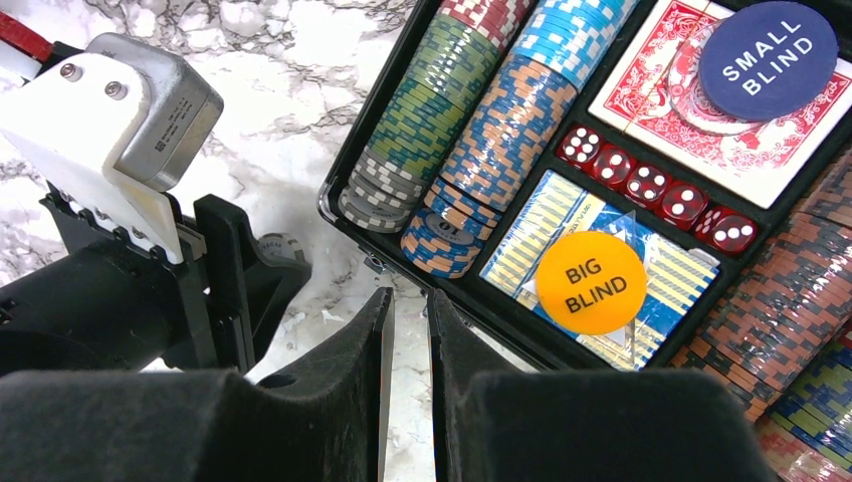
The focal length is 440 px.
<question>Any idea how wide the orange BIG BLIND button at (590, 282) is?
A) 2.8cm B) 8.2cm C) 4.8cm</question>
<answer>C) 4.8cm</answer>
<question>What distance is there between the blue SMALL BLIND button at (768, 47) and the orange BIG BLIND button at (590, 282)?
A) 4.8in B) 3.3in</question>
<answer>A) 4.8in</answer>
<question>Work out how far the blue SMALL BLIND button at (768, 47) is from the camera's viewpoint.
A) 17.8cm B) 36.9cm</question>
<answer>A) 17.8cm</answer>
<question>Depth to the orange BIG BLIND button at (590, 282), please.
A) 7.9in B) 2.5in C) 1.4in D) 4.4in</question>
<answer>A) 7.9in</answer>
